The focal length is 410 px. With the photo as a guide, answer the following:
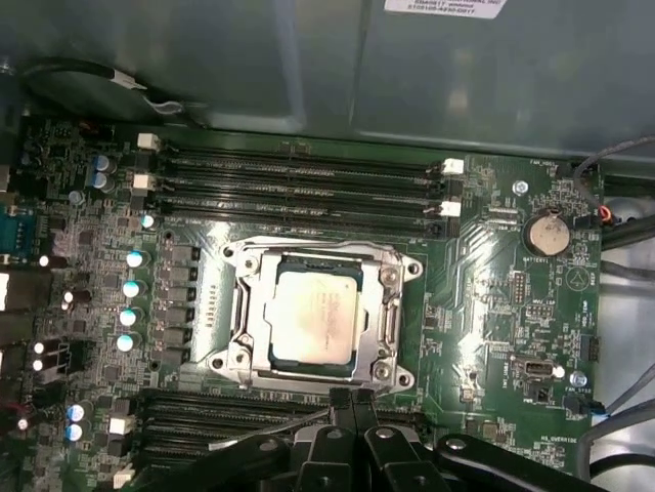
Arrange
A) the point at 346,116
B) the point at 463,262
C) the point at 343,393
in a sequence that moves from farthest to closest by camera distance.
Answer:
the point at 463,262 → the point at 346,116 → the point at 343,393

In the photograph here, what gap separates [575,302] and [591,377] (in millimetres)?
38

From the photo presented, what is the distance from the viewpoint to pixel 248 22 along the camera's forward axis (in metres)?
0.122

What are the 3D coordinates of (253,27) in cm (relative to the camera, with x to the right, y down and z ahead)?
(-2.2, -6.9, 12.5)

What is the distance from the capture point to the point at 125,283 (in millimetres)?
206

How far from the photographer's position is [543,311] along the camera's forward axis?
0.205 m

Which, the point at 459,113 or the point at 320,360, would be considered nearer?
the point at 459,113

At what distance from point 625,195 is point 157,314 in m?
0.260

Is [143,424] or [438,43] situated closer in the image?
[438,43]

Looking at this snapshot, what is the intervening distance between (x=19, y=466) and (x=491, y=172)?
0.281m

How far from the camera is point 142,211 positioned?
20.6 centimetres

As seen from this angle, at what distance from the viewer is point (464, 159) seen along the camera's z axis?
0.210 m

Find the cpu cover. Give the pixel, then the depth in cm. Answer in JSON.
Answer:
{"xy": [391, 319], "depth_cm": 19.9}

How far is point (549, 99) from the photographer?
15.1 cm

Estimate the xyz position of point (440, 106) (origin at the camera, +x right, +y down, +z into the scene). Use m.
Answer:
(0.047, -0.059, 0.166)

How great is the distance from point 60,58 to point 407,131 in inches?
5.84

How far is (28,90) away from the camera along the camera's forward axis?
0.164 meters

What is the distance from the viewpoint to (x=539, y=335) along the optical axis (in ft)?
0.671
